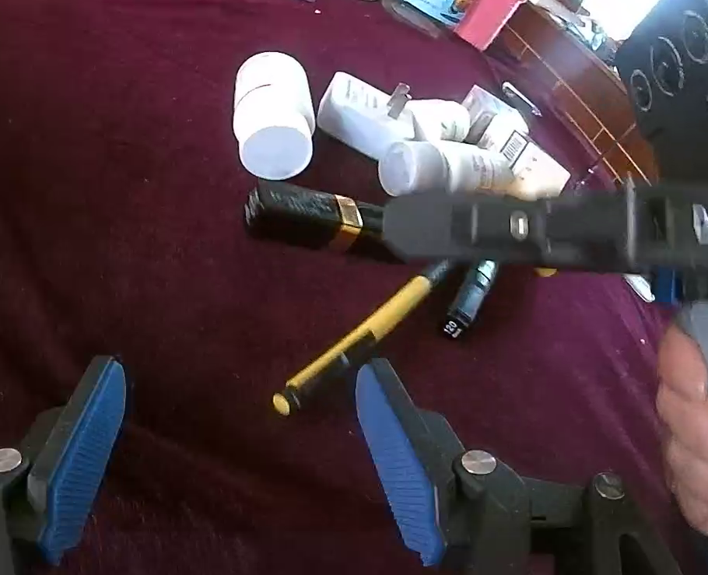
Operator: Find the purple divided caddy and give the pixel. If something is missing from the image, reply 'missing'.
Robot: missing
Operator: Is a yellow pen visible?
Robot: Yes
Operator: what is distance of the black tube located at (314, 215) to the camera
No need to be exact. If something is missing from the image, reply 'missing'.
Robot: 7 in
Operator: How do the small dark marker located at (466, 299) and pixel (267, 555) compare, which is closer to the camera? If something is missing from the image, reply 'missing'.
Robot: Pixel (267, 555)
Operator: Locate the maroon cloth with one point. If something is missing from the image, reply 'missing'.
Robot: (30, 139)
